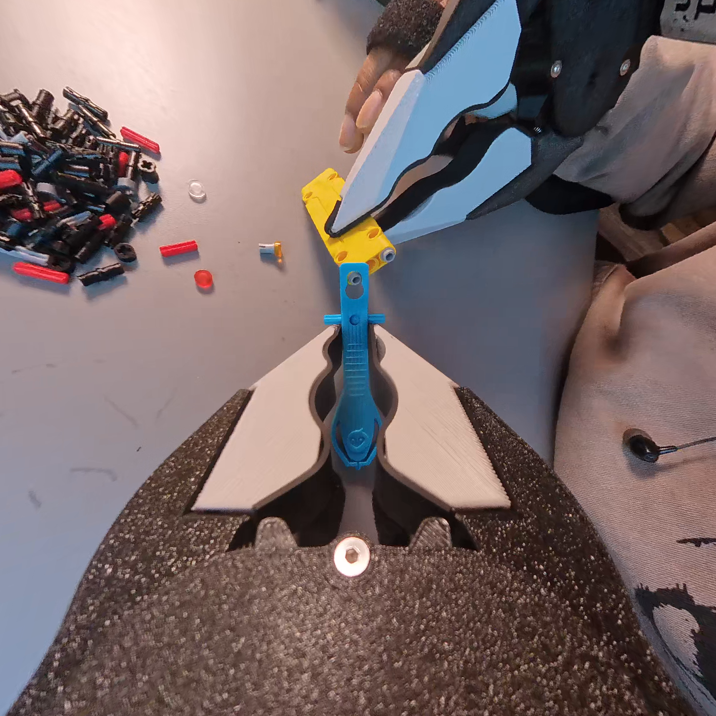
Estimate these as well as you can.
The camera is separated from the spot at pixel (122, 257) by 13.8 centimetres.
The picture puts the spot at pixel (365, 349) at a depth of 14.2 centimetres.
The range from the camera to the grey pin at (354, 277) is 13.3 centimetres.
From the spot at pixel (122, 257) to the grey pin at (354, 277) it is 10.3 centimetres.
